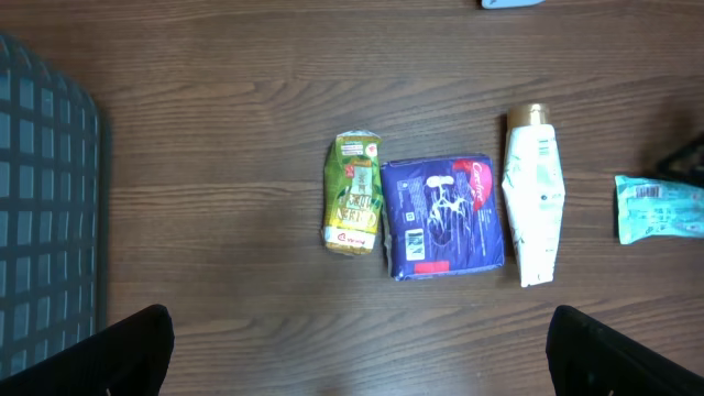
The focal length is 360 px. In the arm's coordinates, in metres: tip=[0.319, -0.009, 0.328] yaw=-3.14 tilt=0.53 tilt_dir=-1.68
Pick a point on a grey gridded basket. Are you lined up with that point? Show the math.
Grey gridded basket: pixel (55, 135)
Spot straight below the gripper: (335, 248)
Error right in the picture ≈ -0.251 m
Error up in the picture ≈ 0.101 m
Picture right, in the arm's axes = (cos(yaw), sin(yaw)) = (cos(-3.14), sin(-3.14)) = (-1.000, -0.002)
Picture up, in the arm's axes = (-sin(yaw), cos(yaw)) = (0.002, -1.000)
Move = error right * picture right + error up * picture up = -0.251 * (-1.000, -0.002) + 0.101 * (0.002, -1.000) = (0.251, -0.100) m
Goal = tip + move = (0.319, -0.009) + (0.251, -0.100) = (0.570, -0.109) m
Length of the move = sqrt(0.251^2 + (-0.100)^2) = 0.270 m
Lined up (within 0.02 m)? 0.270 >= 0.02, so no
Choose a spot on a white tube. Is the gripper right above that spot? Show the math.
White tube: pixel (534, 183)
Spot straight below the gripper: (335, 248)
Error right in the picture ≈ 0.229 m
Error up in the picture ≈ 0.076 m
Picture right, in the arm's axes = (cos(yaw), sin(yaw)) = (cos(-3.14), sin(-3.14)) = (-1.000, -0.002)
Picture up, in the arm's axes = (-sin(yaw), cos(yaw)) = (0.002, -1.000)
Move = error right * picture right + error up * picture up = 0.229 * (-1.000, -0.002) + 0.076 * (0.002, -1.000) = (-0.229, -0.076) m
Goal = tip + move = (0.319, -0.009) + (-0.229, -0.076) = (0.090, -0.085) m
Length of the move = sqrt((-0.229)^2 + (-0.076)^2) = 0.241 m
Lined up (within 0.02 m)? 0.241 >= 0.02, so no
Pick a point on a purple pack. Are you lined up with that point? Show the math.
Purple pack: pixel (443, 242)
Spot straight below the gripper: (335, 248)
Error right in the picture ≈ 0.113 m
Error up in the picture ≈ 0.008 m
Picture right, in the arm's axes = (cos(yaw), sin(yaw)) = (cos(-3.14), sin(-3.14)) = (-1.000, -0.002)
Picture up, in the arm's axes = (-sin(yaw), cos(yaw)) = (0.002, -1.000)
Move = error right * picture right + error up * picture up = 0.113 * (-1.000, -0.002) + 0.008 * (0.002, -1.000) = (-0.113, -0.008) m
Goal = tip + move = (0.319, -0.009) + (-0.113, -0.008) = (0.206, -0.017) m
Length of the move = sqrt((-0.113)^2 + (-0.008)^2) = 0.113 m
Lined up (within 0.02 m)? 0.113 >= 0.02, so no
